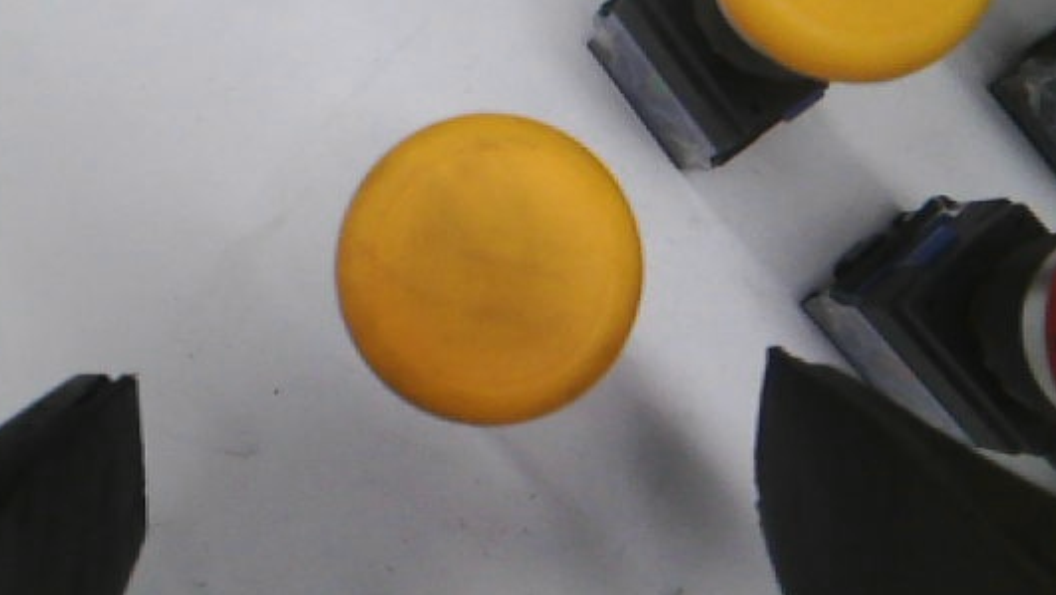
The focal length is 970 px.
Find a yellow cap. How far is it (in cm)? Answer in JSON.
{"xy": [490, 251], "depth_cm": 11.8}
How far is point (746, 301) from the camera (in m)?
0.197
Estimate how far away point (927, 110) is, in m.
0.203
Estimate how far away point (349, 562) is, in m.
0.187
